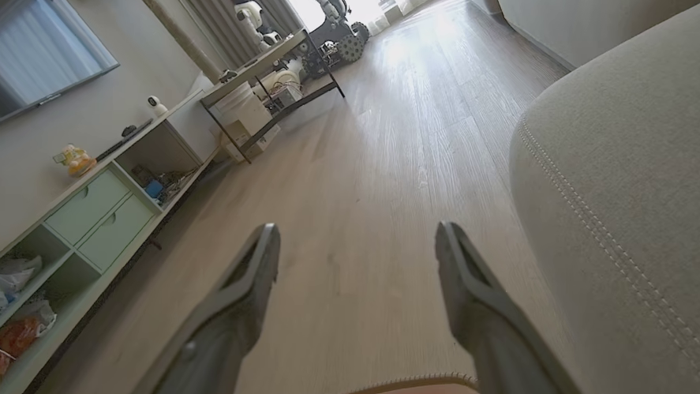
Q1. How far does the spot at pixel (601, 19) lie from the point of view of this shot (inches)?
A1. Close to 26.4in.

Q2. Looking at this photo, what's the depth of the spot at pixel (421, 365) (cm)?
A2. It's about 67.7cm away.

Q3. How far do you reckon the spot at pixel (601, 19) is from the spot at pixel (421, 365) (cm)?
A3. 68.1cm

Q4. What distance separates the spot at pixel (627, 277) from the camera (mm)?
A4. Looks like 239mm.

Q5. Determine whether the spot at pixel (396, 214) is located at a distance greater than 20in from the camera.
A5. Yes.

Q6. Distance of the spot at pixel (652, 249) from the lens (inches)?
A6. 9.1in or so.

